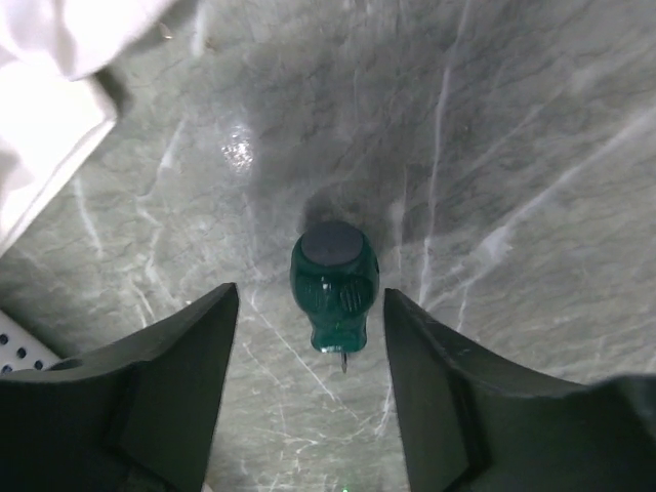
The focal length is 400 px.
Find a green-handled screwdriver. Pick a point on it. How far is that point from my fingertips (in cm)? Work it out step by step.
Where the fingertips would meet: at (310, 296), depth ≈ 14.9 cm
Green-handled screwdriver: at (333, 276), depth ≈ 13.8 cm
Forward = object depth - fingertip depth = 13.8 - 14.9 = -1.1 cm
Right of the fingertips ≈ 0.8 cm
Down from the fingertips ≈ -0.8 cm
Distance = √(forward² + right² + down²) = √((-1.1)² + 0.8² + (-0.8)²) = 1.6 cm
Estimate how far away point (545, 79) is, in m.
0.124
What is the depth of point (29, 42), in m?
0.100
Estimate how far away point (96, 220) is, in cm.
16.8
